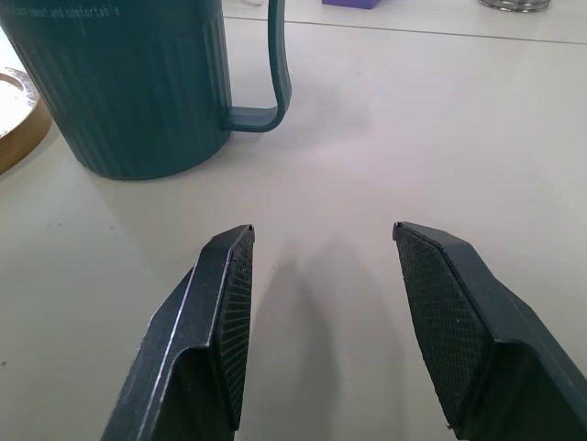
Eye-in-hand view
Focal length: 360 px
**How far is the spot at pixel (85, 133) from the spot at pixel (49, 95)? (in cm)**
1.8 cm

**How far is the spot at pixel (318, 401) from the mug at (138, 83)?
(A) 20.1 cm (B) 12.4 cm (C) 32.6 cm**
(B)

**How far is the spot at pixel (204, 304) from the spot at pixel (317, 142)?
(A) 6.2 cm (B) 13.4 cm**
(B)

**How far is the spot at pixel (134, 222) from the spot at pixel (463, 255)?
(A) 20.6 cm (B) 12.6 cm**
(B)

**Which one is more in the foreground, the spot at pixel (463, 255) or the spot at pixel (49, 95)?
(A) the spot at pixel (463, 255) (B) the spot at pixel (49, 95)**
(A)

**Say the depth of the spot at pixel (134, 222).
(A) 61.9 cm (B) 14.9 cm (C) 125.9 cm (D) 30.4 cm**
(B)

**Of the two, the spot at pixel (318, 401) and the spot at pixel (85, 133), which one is farther back?
(A) the spot at pixel (318, 401) (B) the spot at pixel (85, 133)**
(B)

